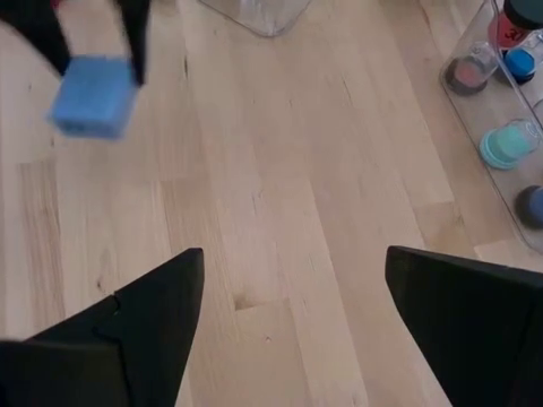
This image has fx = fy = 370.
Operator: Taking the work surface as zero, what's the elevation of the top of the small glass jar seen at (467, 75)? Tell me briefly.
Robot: Its top is 54mm up.
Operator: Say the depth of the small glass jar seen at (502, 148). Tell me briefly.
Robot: It's about 362mm away.
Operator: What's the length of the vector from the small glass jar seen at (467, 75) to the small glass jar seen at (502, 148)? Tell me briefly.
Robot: I get 89mm.
